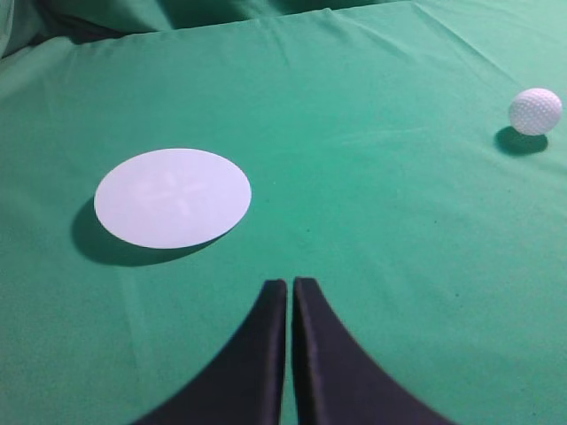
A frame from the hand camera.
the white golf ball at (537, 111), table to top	1.6 in
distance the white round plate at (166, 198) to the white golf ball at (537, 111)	12.1 in
